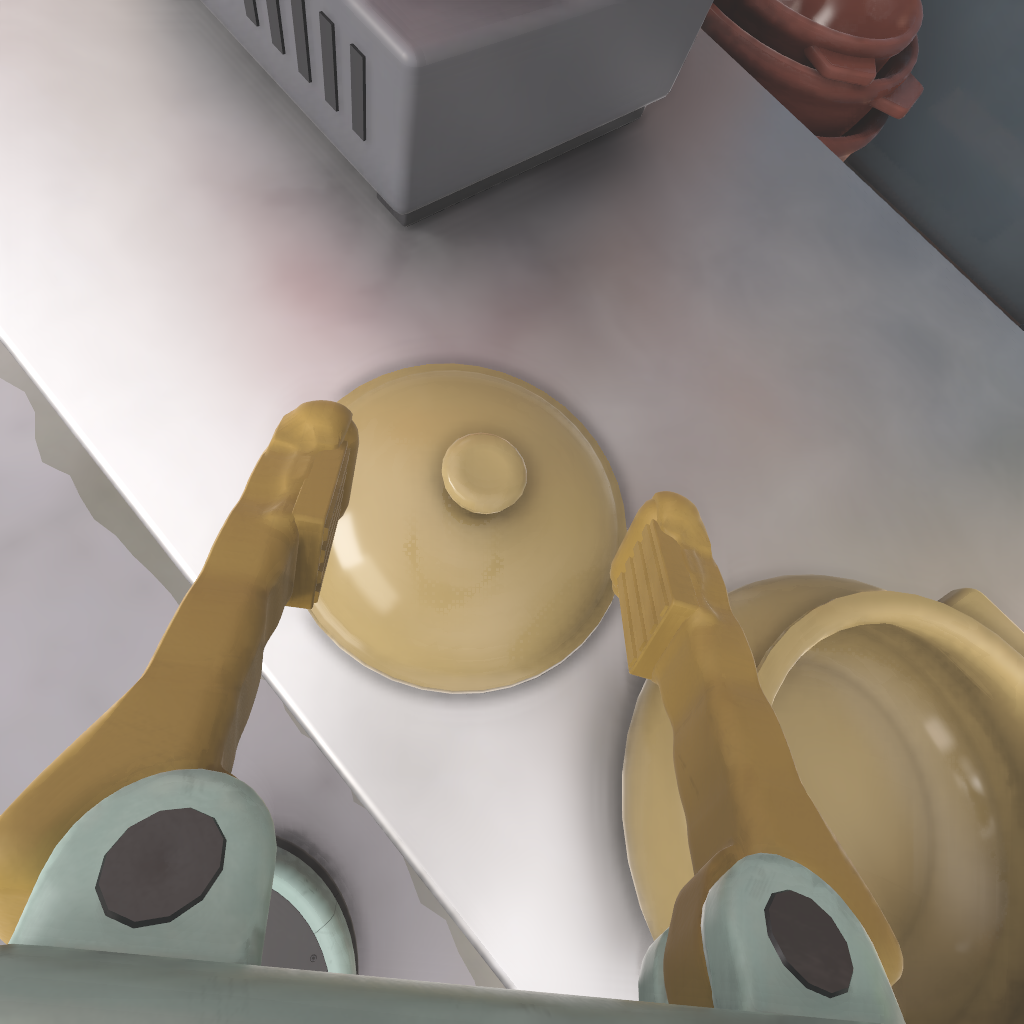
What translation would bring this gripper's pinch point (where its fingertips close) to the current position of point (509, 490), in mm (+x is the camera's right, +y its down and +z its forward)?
(3, -5, 59)

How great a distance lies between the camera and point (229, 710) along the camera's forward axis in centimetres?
6.5

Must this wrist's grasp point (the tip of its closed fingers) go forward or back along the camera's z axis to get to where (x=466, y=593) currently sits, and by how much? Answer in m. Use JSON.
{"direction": "forward", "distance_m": 0.066}

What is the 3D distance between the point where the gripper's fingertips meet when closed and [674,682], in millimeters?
58

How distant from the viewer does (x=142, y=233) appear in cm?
25.5

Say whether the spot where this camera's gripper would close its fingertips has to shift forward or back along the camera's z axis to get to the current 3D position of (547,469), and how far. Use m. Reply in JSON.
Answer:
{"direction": "forward", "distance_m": 0.088}

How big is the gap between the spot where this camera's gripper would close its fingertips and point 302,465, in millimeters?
47

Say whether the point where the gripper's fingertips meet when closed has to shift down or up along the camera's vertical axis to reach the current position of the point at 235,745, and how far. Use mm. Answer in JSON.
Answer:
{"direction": "down", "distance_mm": 33}

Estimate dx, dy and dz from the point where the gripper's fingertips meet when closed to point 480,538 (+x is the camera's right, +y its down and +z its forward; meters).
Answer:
(-0.007, 0.012, 0.069)

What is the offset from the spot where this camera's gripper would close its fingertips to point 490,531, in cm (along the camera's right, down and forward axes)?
(-0.4, 0.9, 7.1)

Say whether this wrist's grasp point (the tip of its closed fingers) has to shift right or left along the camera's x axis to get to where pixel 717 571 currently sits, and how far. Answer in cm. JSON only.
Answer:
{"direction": "right", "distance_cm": 4.9}

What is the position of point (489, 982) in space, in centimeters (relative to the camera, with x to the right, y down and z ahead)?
(-3.8, 78.6, 92.5)

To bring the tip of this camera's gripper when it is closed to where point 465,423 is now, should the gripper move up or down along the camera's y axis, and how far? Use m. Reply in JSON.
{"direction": "up", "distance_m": 0.033}

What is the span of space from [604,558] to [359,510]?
0.330ft

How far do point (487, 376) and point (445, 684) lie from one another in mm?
134

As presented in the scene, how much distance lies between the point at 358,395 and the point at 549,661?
0.14m

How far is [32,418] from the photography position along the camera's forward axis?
105.8 cm

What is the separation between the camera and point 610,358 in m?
0.29

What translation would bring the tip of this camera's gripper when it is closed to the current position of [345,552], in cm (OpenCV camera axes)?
(-5.7, 1.7, 6.7)

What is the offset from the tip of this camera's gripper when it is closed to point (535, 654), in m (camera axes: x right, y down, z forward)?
(0.013, 0.058, 0.080)
